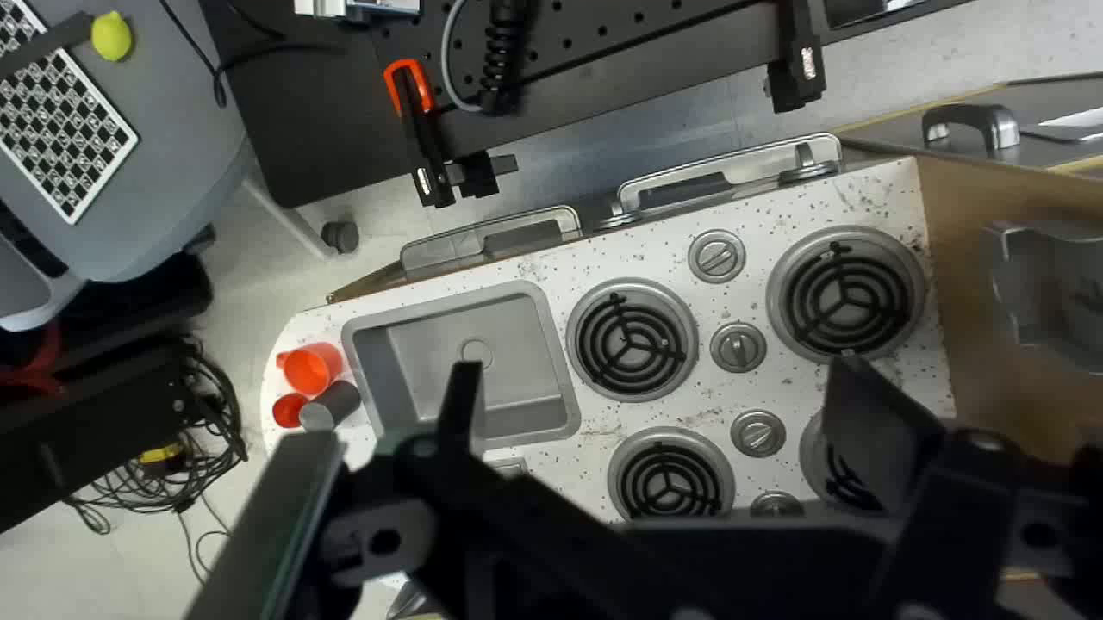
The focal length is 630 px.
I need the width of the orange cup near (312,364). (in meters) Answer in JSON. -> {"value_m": 0.065}
